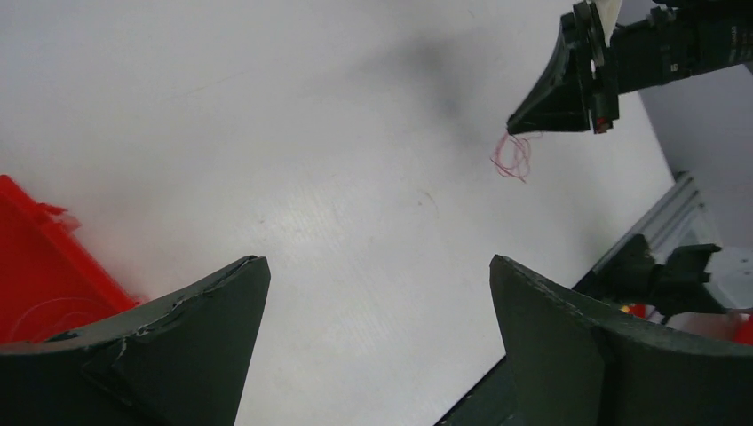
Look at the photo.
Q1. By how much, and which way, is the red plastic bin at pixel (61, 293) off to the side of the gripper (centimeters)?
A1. Left by 25.8 cm

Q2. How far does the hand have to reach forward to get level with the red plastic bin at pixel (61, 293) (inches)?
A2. ~2.6 in

